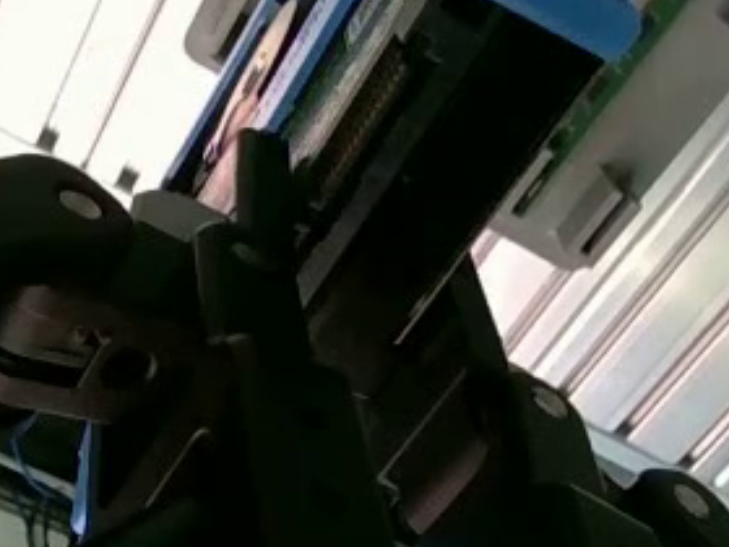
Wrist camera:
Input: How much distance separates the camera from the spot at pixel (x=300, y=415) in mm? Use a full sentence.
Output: The depth of the spot at pixel (x=300, y=415) is 95 millimeters.
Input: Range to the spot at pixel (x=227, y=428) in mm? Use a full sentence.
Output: Along the camera's viewing axis, the spot at pixel (x=227, y=428) is 93 millimeters out.
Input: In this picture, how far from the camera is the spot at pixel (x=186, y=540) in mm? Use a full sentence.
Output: The range from the camera to the spot at pixel (x=186, y=540) is 84 millimeters.
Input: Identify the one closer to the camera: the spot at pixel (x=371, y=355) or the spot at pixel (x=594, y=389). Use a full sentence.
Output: The spot at pixel (x=371, y=355) and the spot at pixel (x=594, y=389) differ in depth, and the closer of them is the spot at pixel (x=371, y=355).
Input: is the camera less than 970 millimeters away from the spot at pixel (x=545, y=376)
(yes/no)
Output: yes
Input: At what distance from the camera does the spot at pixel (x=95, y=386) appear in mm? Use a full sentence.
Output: From the viewpoint of this photo, the spot at pixel (x=95, y=386) is 115 millimeters away.
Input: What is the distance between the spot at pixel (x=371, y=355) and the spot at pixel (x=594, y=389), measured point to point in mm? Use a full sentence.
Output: The 3D distance between the spot at pixel (x=371, y=355) and the spot at pixel (x=594, y=389) comes to 392 millimeters.
